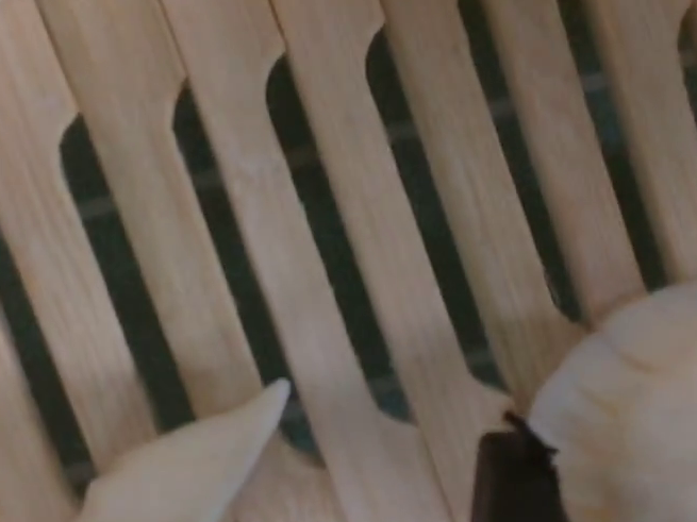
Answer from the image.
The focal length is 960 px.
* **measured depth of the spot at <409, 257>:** 0.134 metres
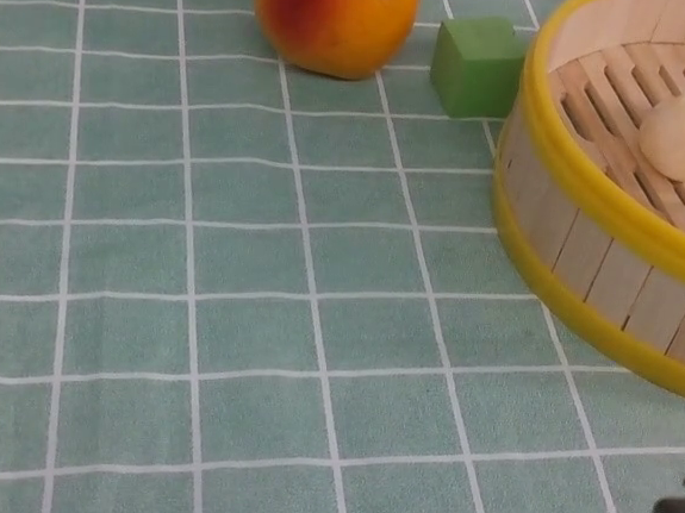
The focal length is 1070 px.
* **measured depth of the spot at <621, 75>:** 0.517 metres
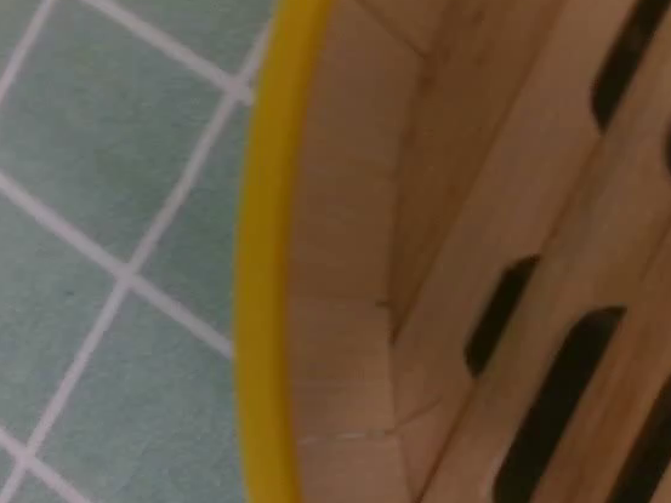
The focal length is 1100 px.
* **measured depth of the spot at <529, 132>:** 0.160 metres
